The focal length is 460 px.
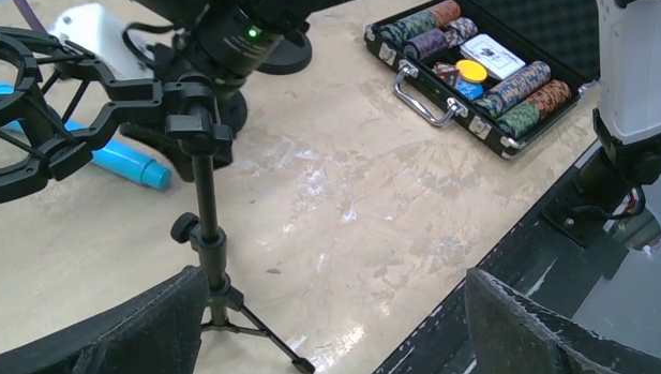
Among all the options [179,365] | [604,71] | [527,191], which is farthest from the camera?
[527,191]

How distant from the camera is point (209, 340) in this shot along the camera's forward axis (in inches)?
16.84

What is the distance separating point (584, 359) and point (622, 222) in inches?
23.86

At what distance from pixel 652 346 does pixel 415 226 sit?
29.2cm

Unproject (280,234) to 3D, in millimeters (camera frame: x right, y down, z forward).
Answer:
(-54, 52, 508)

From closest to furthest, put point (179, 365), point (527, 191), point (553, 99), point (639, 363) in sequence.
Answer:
point (639, 363)
point (179, 365)
point (527, 191)
point (553, 99)

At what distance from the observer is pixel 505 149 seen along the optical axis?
24.20 inches

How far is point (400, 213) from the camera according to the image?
54.8 cm

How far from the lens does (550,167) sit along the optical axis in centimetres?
63.4

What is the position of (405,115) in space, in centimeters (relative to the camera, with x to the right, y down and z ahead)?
(10.8, -10.2, 65.6)

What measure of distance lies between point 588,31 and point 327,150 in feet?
1.511

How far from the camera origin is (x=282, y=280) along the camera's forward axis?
18.69 inches

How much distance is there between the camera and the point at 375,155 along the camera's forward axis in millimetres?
598

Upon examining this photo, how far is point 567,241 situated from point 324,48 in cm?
44.7

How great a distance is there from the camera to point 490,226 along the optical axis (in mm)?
555

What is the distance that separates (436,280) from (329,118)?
262 millimetres

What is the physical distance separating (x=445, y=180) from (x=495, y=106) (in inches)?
5.51

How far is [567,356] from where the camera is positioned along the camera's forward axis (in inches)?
2.95

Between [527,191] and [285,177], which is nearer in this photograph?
[285,177]

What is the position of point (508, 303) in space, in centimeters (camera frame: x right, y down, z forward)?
(4.2, 2.7, 10.4)

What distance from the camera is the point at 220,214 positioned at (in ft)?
1.679

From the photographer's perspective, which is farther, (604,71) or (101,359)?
(604,71)

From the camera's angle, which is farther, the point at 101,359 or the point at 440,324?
the point at 440,324
